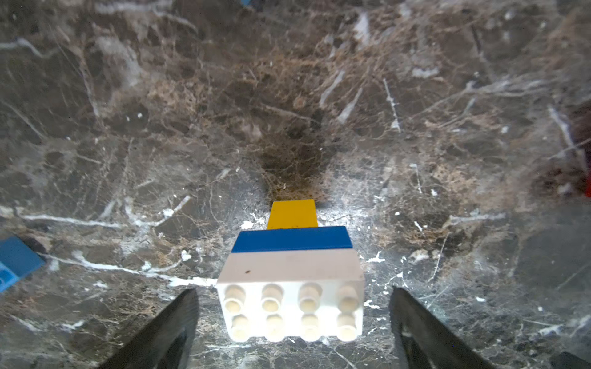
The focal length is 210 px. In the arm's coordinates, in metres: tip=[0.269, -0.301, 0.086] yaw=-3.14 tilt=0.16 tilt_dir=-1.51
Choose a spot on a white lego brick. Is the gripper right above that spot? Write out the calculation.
White lego brick: pixel (267, 279)
Spot straight below the gripper: (293, 301)
Error right in the image ≈ -0.011 m
Error up in the image ≈ 0.013 m
Image right, in the arm's axes = (cos(yaw), sin(yaw)) = (cos(-3.14), sin(-3.14)) = (-1.000, -0.002)
Image up, in the arm's axes = (-sin(yaw), cos(yaw)) = (0.002, -1.000)
Move = error right · image right + error up · image up = -0.011 · (-1.000, -0.002) + 0.013 · (0.002, -1.000) = (0.011, -0.013) m
Target = tip + move = (0.269, -0.301) + (0.011, -0.013) = (0.280, -0.314) m
Length of the move = √(0.011² + (-0.013)²) = 0.017 m
Lined up (within 0.02 m)? 0.017 < 0.02, so yes
